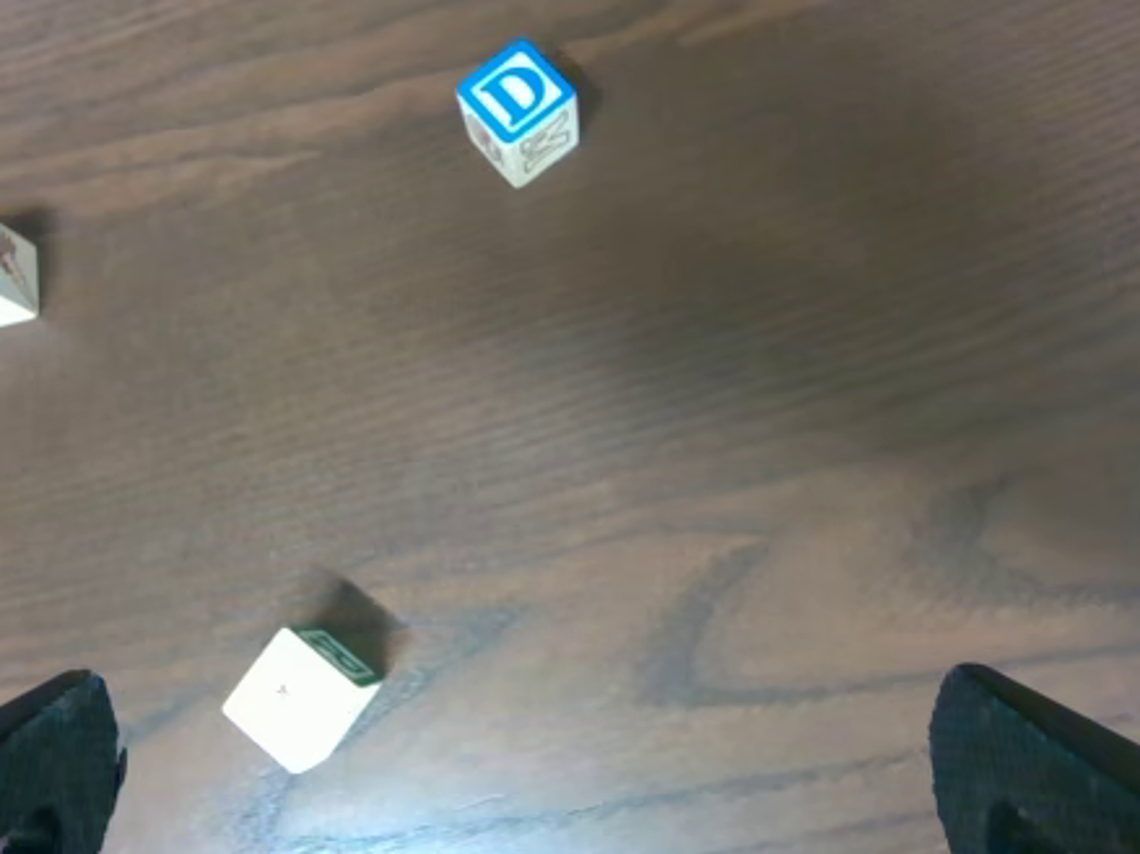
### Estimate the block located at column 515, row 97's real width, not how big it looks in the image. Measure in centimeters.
3.5 centimeters

